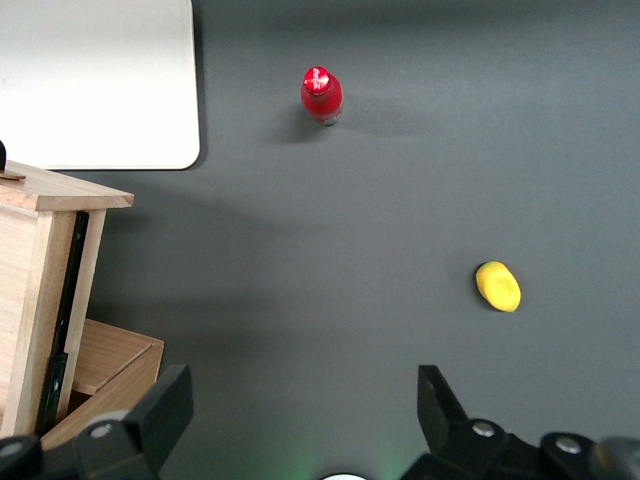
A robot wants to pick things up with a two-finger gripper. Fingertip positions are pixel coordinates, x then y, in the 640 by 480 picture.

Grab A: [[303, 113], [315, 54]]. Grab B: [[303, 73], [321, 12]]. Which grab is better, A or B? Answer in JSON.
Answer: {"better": "A", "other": "finger_hits_object"}

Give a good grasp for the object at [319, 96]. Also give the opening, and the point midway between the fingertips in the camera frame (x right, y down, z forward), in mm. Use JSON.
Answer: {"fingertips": [[294, 77], [345, 98]], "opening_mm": 63, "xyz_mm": [-5, -174, 439]}

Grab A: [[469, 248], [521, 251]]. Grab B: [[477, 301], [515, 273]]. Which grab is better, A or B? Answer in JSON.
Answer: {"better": "B", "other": "misses"}

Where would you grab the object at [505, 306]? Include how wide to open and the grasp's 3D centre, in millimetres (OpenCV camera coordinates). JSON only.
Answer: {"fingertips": [[474, 297], [514, 273]], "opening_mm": 72, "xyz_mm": [271, 72, 612]}

